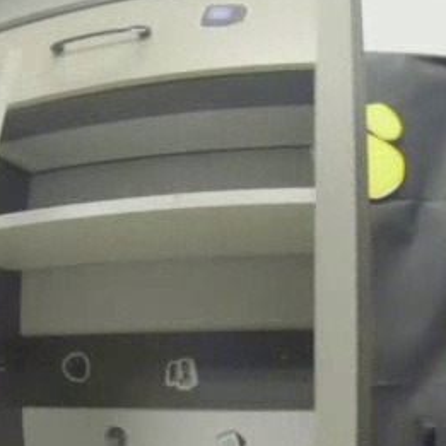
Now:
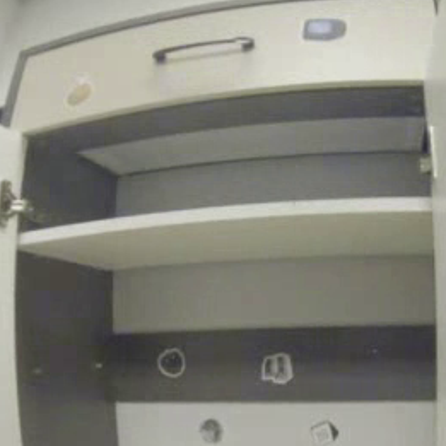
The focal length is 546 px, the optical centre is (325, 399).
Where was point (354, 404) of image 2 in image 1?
[261, 412]
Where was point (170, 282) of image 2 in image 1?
[76, 283]
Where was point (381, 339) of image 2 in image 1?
[290, 344]
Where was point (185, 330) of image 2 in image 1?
[91, 333]
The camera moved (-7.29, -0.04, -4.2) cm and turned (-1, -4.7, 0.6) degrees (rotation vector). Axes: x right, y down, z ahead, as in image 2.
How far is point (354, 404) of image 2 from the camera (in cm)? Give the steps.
Match in image 1: (261, 412)
Lens distortion: small
Without the rotation = (261, 412) rotated by (1, 4.7, -0.6) degrees = (306, 403)
Parallax in x = 306 - 354 = -48 px
Pixels from centre = 306 - 325 = -19 px
Depth = (focal length * move right - pixels from centre * move ahead) / parallax = (546 * (-7.29) - (-19) * (-4.2)) / (-48) = (-3980.34 - 79.8) / (-48) = -4060.14 / (-48) = 84.6 cm
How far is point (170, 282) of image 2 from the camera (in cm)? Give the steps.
Match in image 1: (76, 283)
Lens distortion: too large to triangulate
Estimated depth: about 82.8 cm
